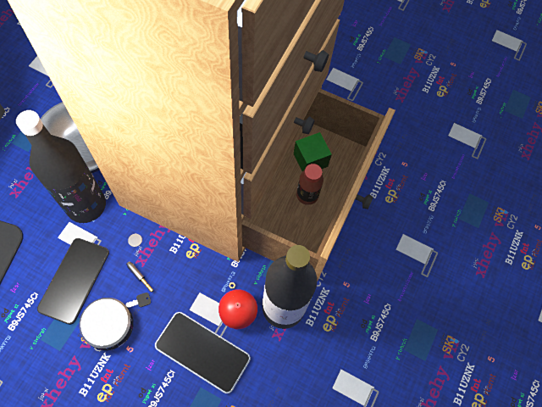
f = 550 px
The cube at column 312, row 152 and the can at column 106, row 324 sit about 0.472 m from each other.
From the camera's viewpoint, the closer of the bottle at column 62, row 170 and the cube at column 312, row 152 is the bottle.
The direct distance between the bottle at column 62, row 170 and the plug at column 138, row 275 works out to 0.236 m.
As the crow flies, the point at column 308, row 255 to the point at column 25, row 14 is 0.421 m.
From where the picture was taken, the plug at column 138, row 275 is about 0.983 m away.
